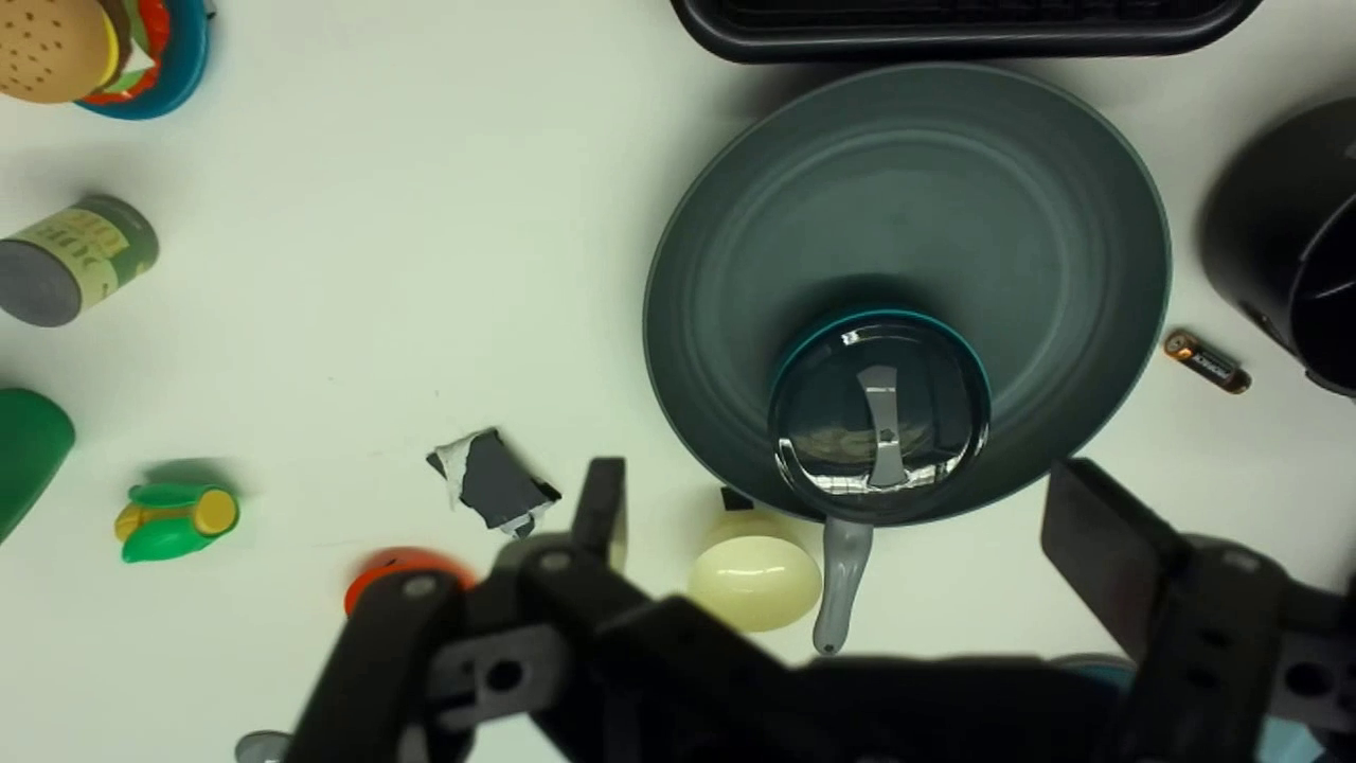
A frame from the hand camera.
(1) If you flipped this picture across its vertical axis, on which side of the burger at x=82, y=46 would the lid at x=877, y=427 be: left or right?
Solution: left
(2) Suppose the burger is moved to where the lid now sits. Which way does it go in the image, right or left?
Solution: right
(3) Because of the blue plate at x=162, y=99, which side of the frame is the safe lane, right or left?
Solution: right
